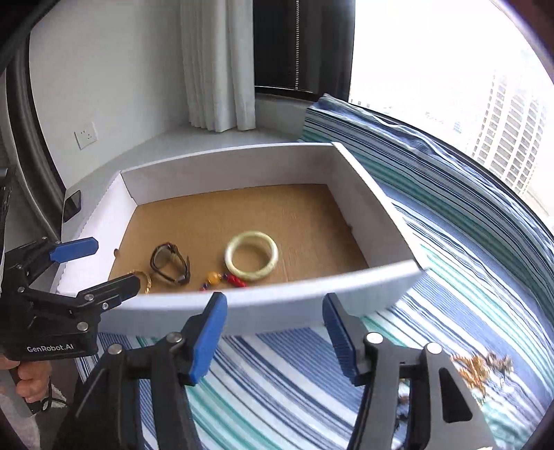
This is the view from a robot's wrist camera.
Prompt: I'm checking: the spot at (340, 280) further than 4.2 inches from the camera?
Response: yes

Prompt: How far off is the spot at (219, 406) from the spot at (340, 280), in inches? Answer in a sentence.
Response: The segment joining the spot at (340, 280) and the spot at (219, 406) has a length of 7.7 inches.

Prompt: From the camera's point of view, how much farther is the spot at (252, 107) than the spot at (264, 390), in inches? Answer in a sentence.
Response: The camera's distance to the spot at (252, 107) is greater than its distance to the spot at (264, 390) by 17.4 inches.

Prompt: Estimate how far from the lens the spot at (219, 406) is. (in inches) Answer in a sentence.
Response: Measured from the camera, the spot at (219, 406) is 7.1 inches away.

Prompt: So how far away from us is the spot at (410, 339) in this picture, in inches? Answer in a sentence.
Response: From the viewpoint of this photo, the spot at (410, 339) is 8.9 inches away.

